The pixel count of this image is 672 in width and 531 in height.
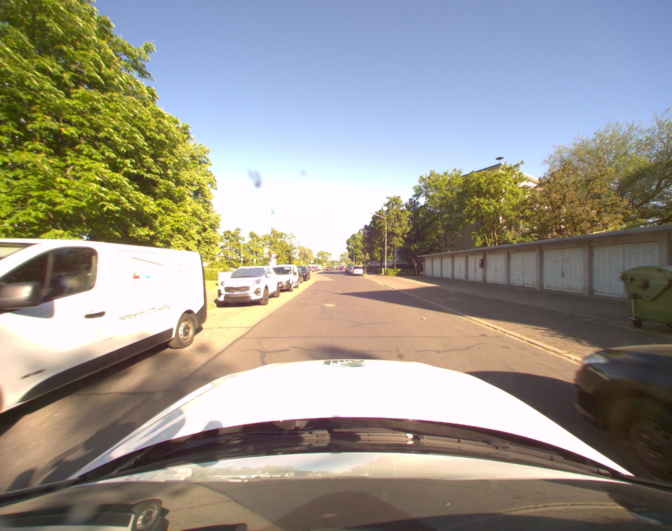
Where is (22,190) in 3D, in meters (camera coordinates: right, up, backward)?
(-9.20, 2.08, -7.27)

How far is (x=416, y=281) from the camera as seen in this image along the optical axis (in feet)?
79.0

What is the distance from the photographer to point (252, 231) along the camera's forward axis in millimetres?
54899

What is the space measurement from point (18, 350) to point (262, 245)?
5694 cm

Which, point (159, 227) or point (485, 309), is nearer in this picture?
point (485, 309)

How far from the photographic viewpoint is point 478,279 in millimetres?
21596

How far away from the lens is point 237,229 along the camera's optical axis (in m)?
51.9

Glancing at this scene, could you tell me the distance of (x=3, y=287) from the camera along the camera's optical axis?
228 centimetres

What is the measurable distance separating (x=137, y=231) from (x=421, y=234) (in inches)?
1678

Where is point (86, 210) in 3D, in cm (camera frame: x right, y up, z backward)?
(-702, 146, -695)

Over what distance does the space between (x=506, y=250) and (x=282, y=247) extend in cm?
4794

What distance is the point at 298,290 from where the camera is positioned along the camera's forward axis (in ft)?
53.4

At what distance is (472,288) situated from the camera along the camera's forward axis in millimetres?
16626

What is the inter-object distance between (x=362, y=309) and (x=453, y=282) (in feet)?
53.8

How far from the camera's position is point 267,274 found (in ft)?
36.5

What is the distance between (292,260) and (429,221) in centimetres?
3568

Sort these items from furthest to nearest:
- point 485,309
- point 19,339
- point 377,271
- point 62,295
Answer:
point 377,271 → point 485,309 → point 62,295 → point 19,339

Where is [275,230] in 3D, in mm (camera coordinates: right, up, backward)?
(-14699, 7590, -57006)

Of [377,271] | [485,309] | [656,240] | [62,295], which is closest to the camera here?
[62,295]

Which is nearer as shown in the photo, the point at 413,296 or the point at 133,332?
the point at 133,332

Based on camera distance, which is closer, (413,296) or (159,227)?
(159,227)

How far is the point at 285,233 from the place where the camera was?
64.6 meters

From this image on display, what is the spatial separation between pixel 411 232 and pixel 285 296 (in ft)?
99.7
